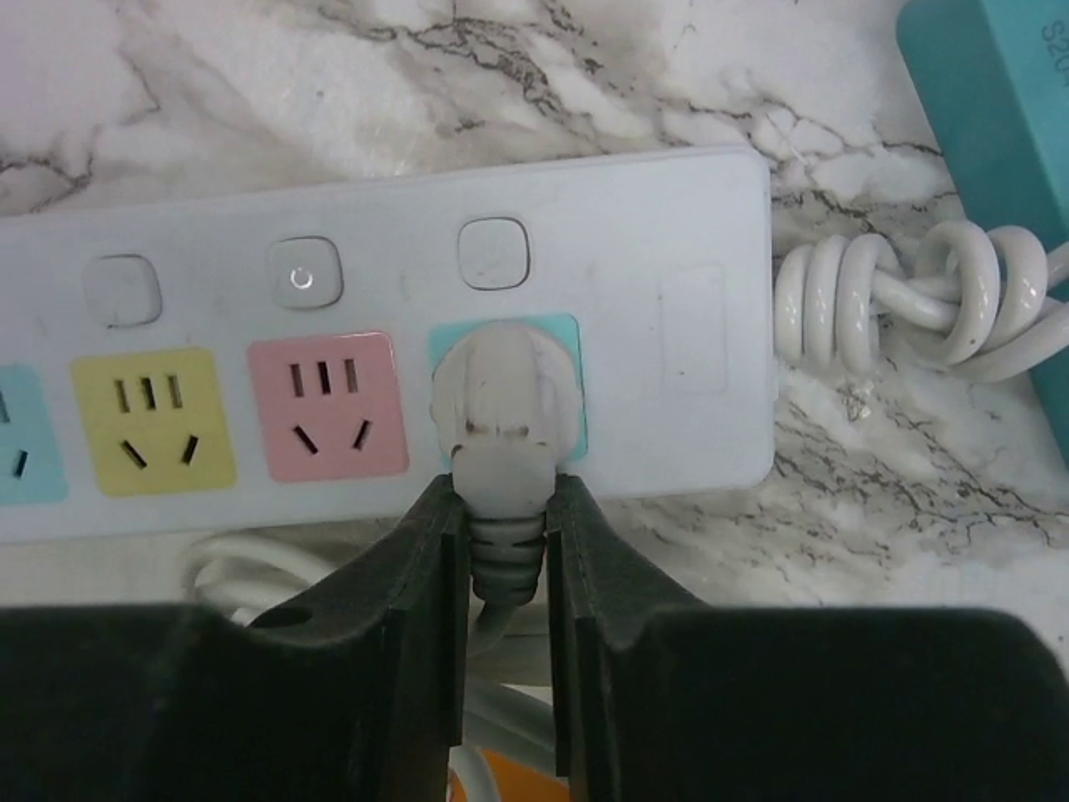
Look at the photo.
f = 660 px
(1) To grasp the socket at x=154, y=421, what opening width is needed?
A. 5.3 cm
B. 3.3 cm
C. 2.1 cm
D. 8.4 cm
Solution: B
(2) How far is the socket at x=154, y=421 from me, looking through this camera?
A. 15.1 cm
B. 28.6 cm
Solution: A
